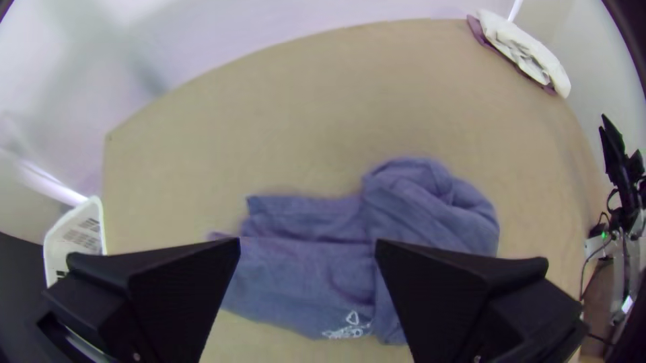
Question: Depth check: is the spot at pixel (x=470, y=72) in front of the shirt at (x=297, y=268) from the camera's point of view?
Answer: nope

Question: So how far away from us is the spot at pixel (x=327, y=251) in this picture?
Answer: 24.1 cm

Question: In this picture, how far from the camera is the spot at pixel (x=365, y=327)?
Answer: 22.4 cm

Question: Say how far the shirt at (x=297, y=268) is from the spot at pixel (x=254, y=164).
Answer: 15.3 cm

Question: What depth would a depth sensor at the camera report for the spot at pixel (x=116, y=156)?
Answer: 34.7 cm

Question: How much distance separates the camera from the spot at pixel (x=186, y=195)?
Answer: 30.6 cm

Question: Along the viewing direction, how far away is the spot at pixel (x=254, y=164)?
Answer: 31.1 cm

